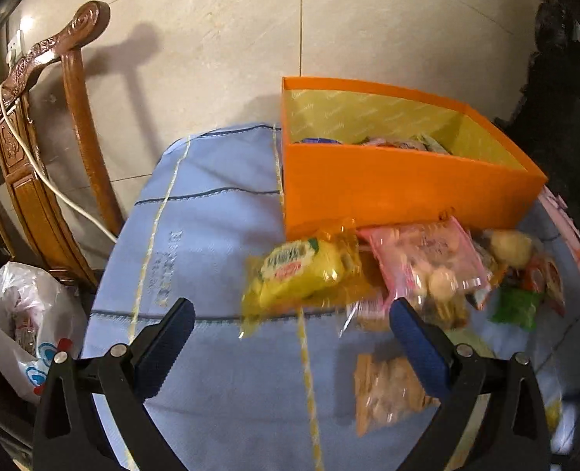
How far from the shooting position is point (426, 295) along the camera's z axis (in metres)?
0.15

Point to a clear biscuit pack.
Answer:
(388, 394)

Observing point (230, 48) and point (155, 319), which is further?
point (230, 48)

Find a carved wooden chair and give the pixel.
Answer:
[16, 149]

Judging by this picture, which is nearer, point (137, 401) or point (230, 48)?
point (137, 401)

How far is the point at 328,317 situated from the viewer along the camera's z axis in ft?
0.62

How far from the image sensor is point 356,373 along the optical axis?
0.515 feet

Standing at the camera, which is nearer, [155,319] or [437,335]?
[437,335]

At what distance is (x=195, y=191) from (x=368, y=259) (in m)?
0.23

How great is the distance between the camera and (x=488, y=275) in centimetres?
17.7

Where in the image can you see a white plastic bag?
(16, 320)

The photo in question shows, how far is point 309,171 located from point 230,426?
0.644ft

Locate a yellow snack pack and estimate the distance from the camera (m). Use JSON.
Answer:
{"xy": [303, 273], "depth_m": 0.159}

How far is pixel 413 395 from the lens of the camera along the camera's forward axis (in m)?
0.12

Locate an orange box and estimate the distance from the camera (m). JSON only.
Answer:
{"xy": [396, 184], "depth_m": 0.170}

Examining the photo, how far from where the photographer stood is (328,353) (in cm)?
17.0

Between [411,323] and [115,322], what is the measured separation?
244 mm

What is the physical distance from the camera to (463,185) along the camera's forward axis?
0.553 ft

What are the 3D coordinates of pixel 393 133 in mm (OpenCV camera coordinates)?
(174, -171, 347)

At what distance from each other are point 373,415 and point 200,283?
7.25 inches

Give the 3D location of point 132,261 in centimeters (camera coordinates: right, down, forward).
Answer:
(-17.5, 2.8, 22.2)

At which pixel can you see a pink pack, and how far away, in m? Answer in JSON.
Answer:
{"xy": [427, 262], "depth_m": 0.158}

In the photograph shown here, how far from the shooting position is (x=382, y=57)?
0.29m
